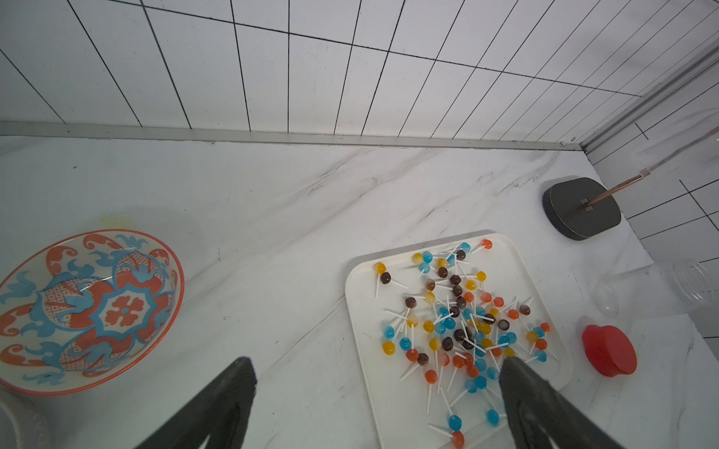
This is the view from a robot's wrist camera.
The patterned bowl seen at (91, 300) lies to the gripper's left.
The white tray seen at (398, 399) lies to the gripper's right.
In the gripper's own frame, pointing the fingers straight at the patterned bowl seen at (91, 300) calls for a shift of 255 mm to the left and 72 mm down.
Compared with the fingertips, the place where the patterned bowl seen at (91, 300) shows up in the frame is higher.
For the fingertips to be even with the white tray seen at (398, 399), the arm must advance 109 mm.
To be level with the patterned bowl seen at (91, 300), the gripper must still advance 114 mm.
